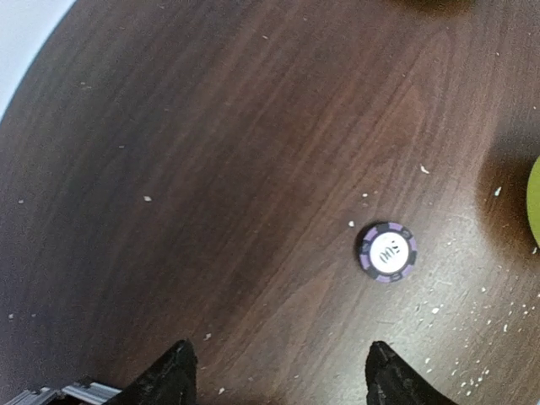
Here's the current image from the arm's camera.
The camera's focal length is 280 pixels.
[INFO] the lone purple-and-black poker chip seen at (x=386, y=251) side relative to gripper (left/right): right
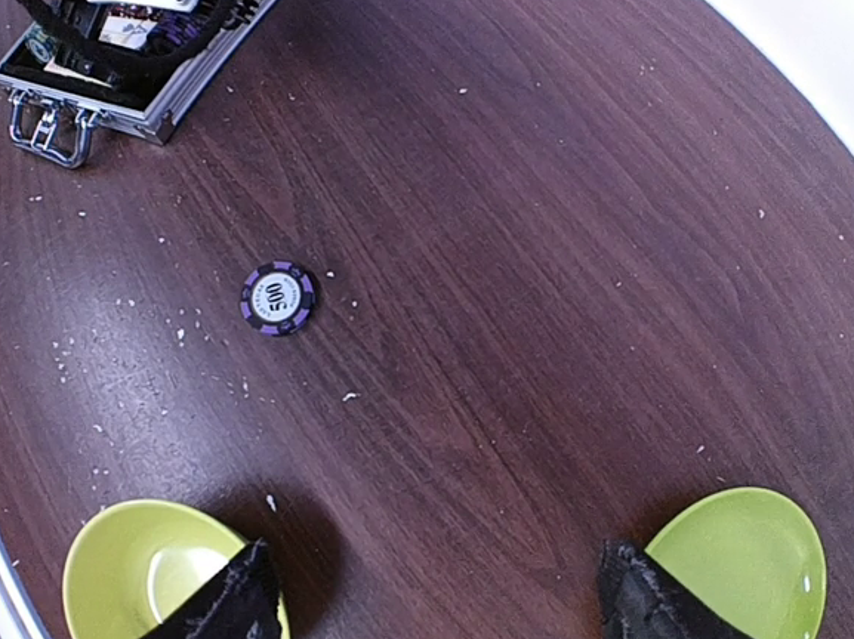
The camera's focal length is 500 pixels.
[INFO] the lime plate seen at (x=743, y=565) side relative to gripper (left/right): right
